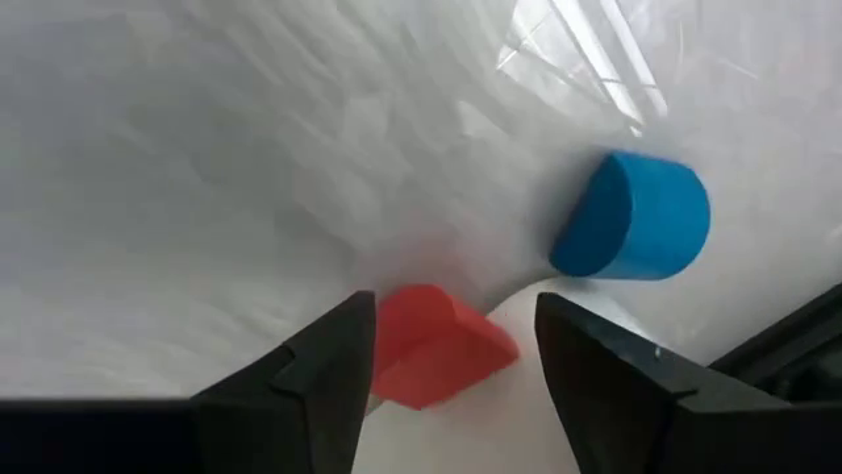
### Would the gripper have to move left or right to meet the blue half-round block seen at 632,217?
right

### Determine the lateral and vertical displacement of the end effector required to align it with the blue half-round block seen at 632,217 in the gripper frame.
right 4.6 centimetres / up 2.1 centimetres

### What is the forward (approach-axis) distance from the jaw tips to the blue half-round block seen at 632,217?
1.1 centimetres

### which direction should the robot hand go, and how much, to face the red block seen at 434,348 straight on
left 0.6 centimetres / down 1.3 centimetres

